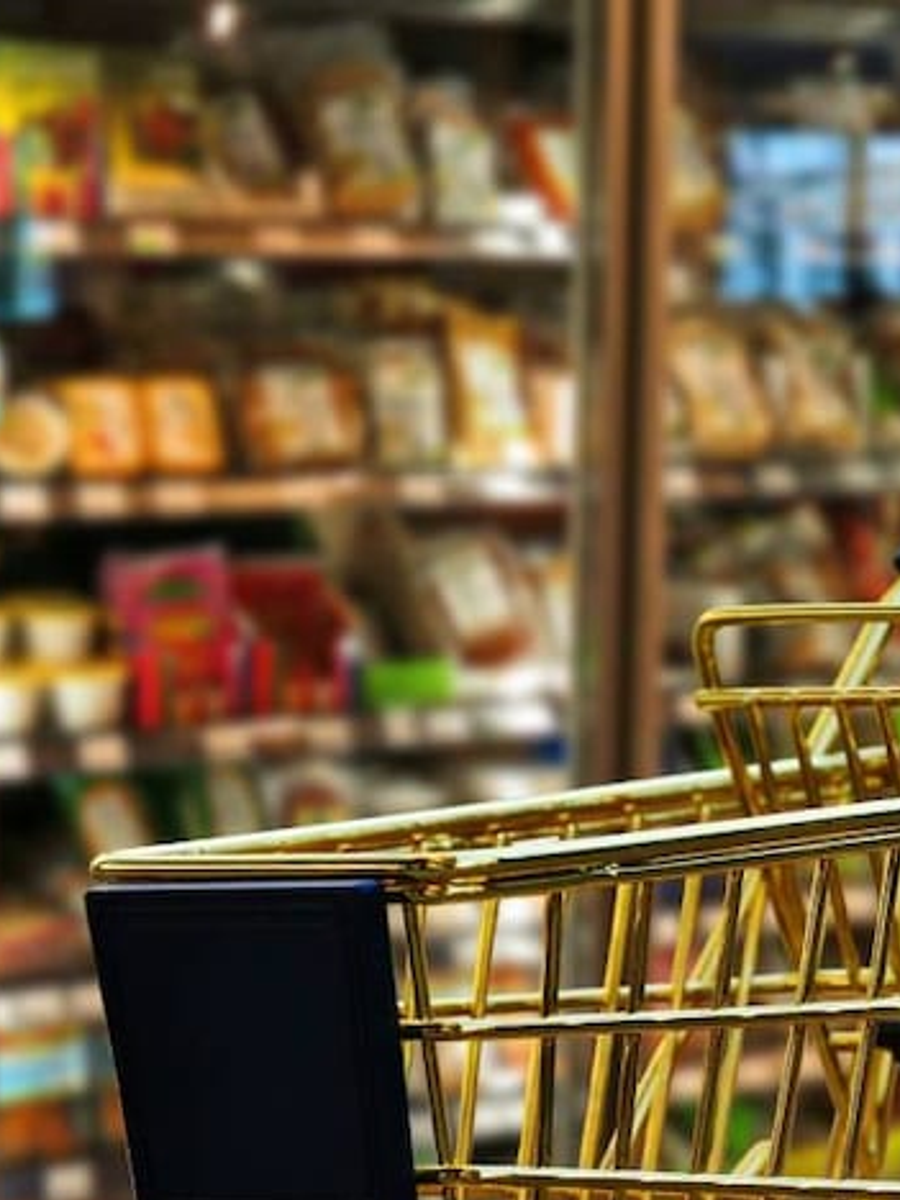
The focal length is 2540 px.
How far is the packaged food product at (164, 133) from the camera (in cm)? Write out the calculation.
Endpoints: (156, 53), (160, 213)
True size ≈ 19.5 cm
Size in pixels = √((160 − 156)² + (213 − 53)²) = 160 px
Distance = focal length × true size ÷ size in pixels = 2540 × 19.5 ÷ 160 = 309.6 cm
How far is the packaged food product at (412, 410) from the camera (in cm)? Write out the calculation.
Endpoints: (402, 334), (412, 470)
True size ≈ 17.7 cm
Size in pixels = √((412 − 402)² + (470 − 334)²) = 136 px
Distance = focal length × true size ÷ size in pixels = 2540 × 17.7 ÷ 136 = 330.6 cm
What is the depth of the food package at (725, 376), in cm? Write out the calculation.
Endpoints: (686, 311), (738, 459)
True size ≈ 21.7 cm
Size in pixels = √((738 − 686)² + (459 − 311)²) = 157 px
Distance = focal length × true size ÷ size in pixels = 2540 × 21.7 ÷ 157 = 351.1 cm
